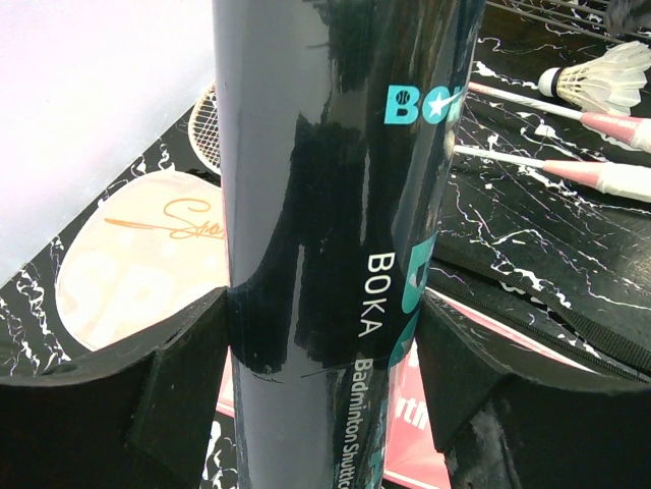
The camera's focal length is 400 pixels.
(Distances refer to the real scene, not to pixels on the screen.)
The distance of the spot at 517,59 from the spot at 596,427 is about 48 cm.
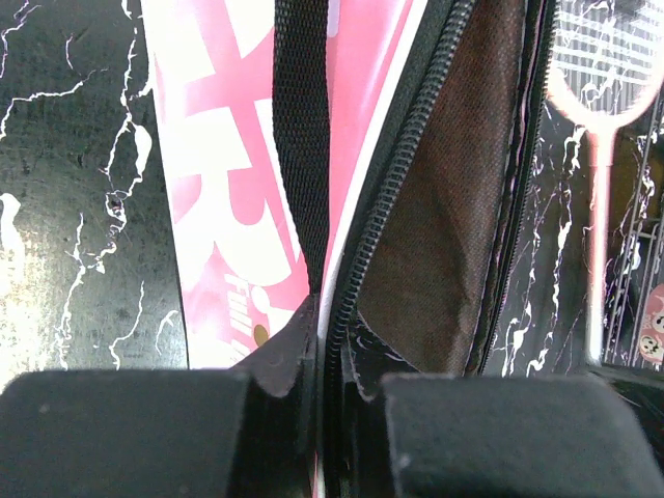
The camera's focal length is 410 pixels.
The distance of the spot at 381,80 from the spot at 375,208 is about 3 cm.
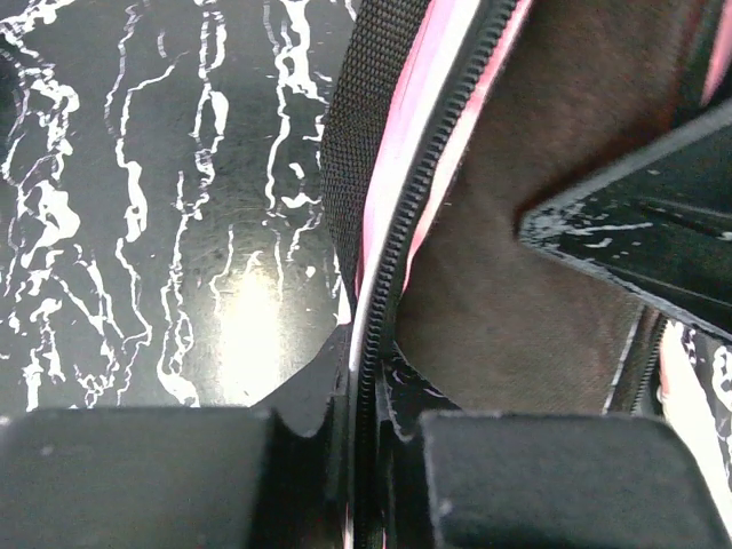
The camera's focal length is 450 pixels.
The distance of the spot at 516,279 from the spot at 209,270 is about 22 cm.
